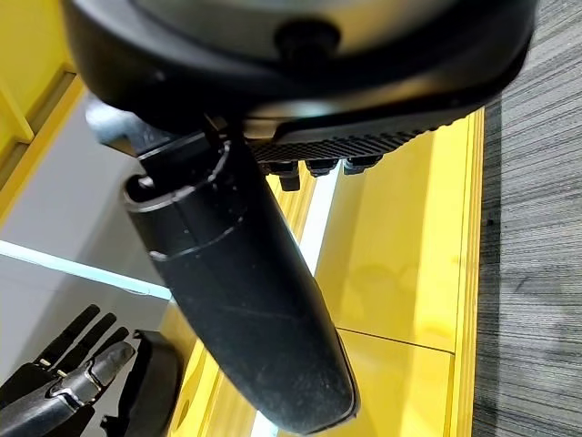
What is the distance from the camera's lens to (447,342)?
17.73 inches

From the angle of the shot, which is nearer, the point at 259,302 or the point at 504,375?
the point at 259,302

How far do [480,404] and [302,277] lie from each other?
0.65 metres

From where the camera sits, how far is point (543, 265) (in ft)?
1.69

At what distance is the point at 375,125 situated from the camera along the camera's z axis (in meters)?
0.07

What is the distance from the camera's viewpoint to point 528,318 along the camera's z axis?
50.3 centimetres

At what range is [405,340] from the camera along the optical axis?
50.6cm

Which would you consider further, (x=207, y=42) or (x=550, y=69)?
(x=550, y=69)

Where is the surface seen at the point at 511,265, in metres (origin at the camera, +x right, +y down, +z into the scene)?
(0.450, 0.078, 0.554)

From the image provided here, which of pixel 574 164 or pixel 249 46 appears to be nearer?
pixel 249 46

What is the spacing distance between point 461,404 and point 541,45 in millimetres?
852

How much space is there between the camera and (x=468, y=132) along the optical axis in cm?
56.7

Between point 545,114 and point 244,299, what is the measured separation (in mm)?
830

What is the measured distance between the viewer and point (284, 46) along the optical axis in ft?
0.16

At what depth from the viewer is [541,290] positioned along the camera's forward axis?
19.81 inches

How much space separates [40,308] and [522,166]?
115.3cm

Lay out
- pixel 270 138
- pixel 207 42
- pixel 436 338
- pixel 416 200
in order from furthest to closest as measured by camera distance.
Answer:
pixel 416 200
pixel 436 338
pixel 270 138
pixel 207 42

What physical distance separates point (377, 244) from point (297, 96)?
0.61 metres

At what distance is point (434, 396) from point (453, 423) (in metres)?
0.04

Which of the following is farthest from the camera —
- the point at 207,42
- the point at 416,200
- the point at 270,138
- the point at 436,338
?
the point at 416,200

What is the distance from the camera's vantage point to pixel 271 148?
0.07m

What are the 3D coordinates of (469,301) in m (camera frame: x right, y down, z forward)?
(0.312, 0.130, 0.474)

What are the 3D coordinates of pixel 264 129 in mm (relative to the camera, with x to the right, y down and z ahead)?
(-6, -24, 66)
